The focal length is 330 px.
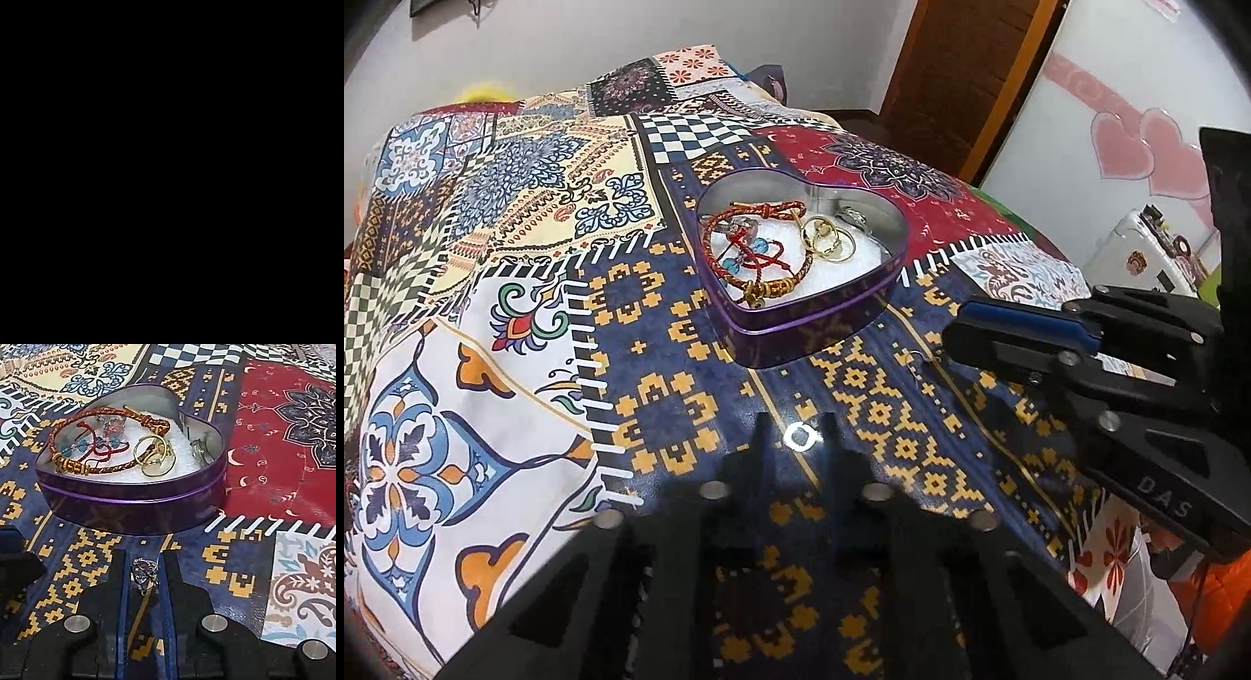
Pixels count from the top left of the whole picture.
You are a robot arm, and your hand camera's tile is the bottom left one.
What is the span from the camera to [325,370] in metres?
0.35

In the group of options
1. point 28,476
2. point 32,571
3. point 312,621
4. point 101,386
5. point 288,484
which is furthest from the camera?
point 101,386

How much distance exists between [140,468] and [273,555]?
8.4cm

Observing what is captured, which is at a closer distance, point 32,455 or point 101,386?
point 32,455

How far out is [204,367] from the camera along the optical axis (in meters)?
0.27

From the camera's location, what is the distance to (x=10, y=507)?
184 millimetres

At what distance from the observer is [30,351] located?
12.19 inches

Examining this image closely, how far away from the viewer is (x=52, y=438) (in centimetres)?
17.0

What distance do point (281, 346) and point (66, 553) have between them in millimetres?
450

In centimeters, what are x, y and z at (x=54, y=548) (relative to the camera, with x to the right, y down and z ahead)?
(-6.0, 2.0, 16.5)

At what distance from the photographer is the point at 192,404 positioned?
23.8 centimetres

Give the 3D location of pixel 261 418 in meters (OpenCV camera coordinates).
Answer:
(0.068, -0.066, 0.221)

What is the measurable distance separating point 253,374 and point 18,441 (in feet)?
0.66

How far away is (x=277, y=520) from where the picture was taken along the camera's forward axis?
0.16 m

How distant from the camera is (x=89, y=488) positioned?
0.495 feet

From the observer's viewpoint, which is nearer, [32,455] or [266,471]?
[266,471]

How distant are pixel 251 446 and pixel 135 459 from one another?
78 millimetres
